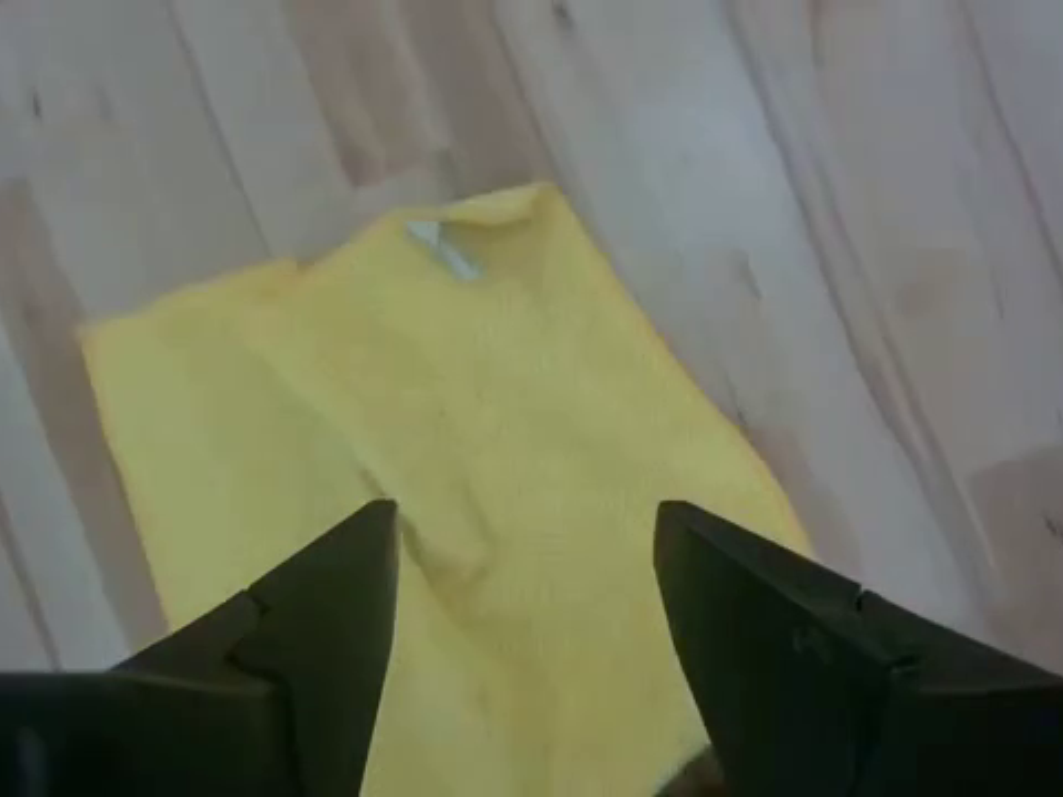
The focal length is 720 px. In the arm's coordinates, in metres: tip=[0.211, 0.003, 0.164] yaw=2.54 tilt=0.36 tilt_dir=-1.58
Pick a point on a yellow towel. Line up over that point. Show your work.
Yellow towel: pixel (346, 379)
Going straight down, the gripper lands at: (578, 423)
Error right in the image ≈ -0.095 m
Error up in the image ≈ 0.017 m
Image right, in the arm's axes = (cos(yaw), sin(yaw)) = (cos(2.54), sin(2.54)) = (-0.824, 0.566)
Image up, in the arm's axes = (-sin(yaw), cos(yaw)) = (-0.566, -0.824)
Move = error right × image right + error up × image up = -0.095 × (-0.824, 0.566) + 0.017 × (-0.566, -0.824) = (0.069, -0.068) m
Target = tip + move = (0.211, 0.003) + (0.069, -0.068) = (0.280, -0.065) m
Distance to move = √(0.069² + (-0.068)²) = 0.097 m
Lined up already (within 0.02 m)? 0.097 ≥ 0.02, so no
